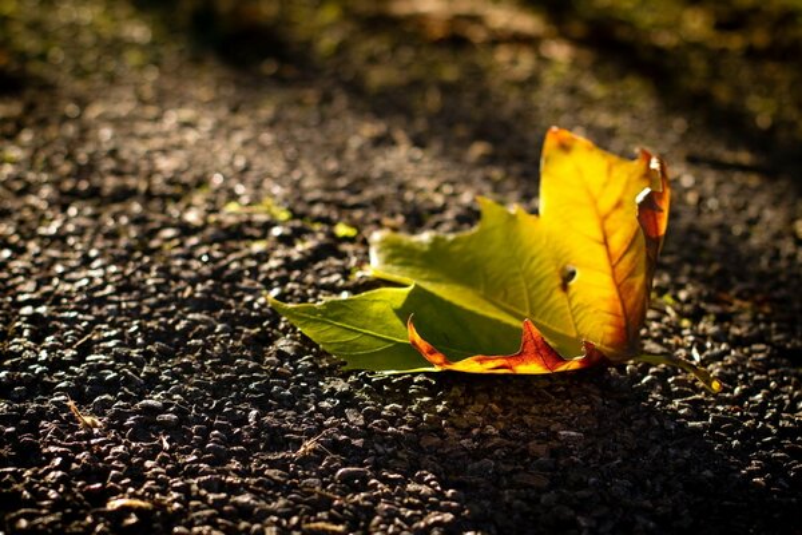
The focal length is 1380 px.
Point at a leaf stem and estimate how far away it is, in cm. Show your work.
Location: (685, 367)
Opposite edges: (640, 355), (721, 384)
Apparent span = √((721 - 640)² + (384 - 355)²) = 86 px
Actual span ≈ 2.9 cm
Depth = focal length × actual span / apparent span = 1380 × 2.9 / 86 = 46.5 cm
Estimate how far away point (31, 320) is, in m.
0.508
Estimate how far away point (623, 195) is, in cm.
47.1
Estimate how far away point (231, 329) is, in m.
0.509
